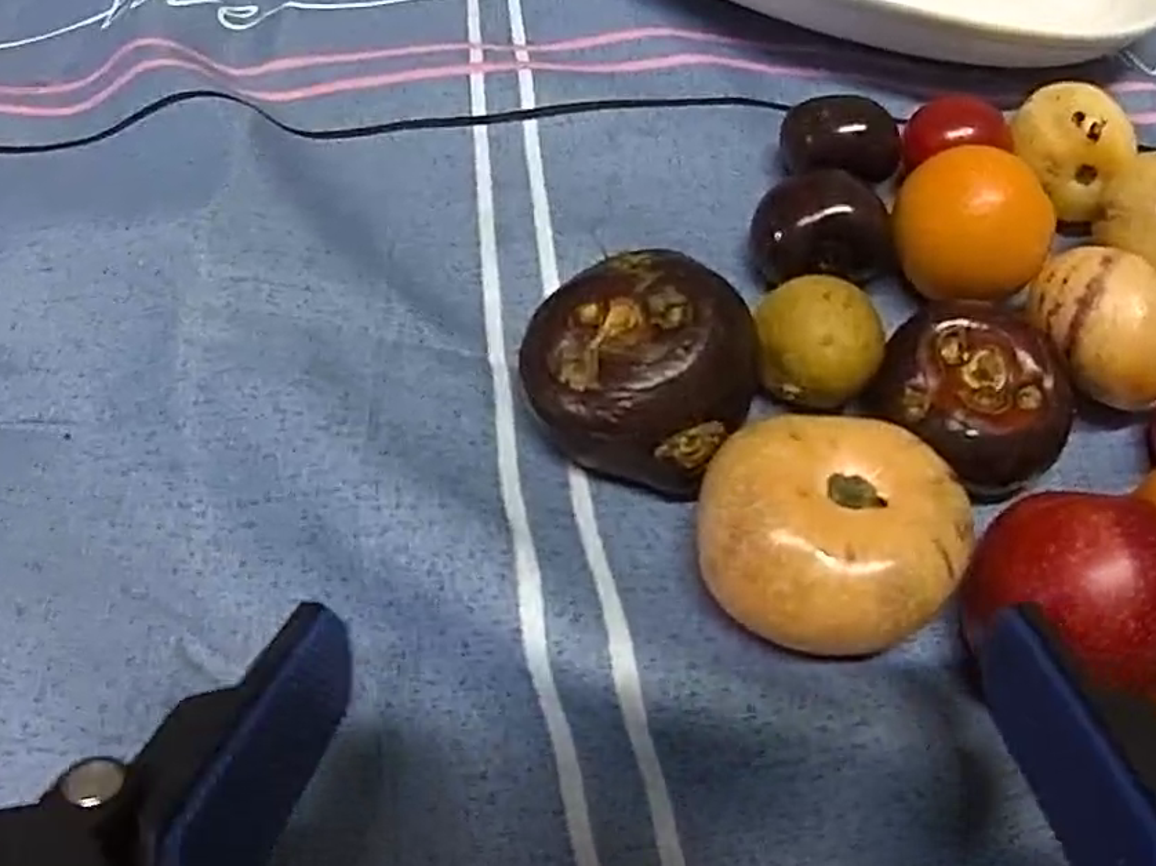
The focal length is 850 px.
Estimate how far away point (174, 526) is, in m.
0.137
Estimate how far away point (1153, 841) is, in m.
0.062
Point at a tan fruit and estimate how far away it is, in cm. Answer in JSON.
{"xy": [829, 531], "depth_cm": 12.6}
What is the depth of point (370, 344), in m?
0.161
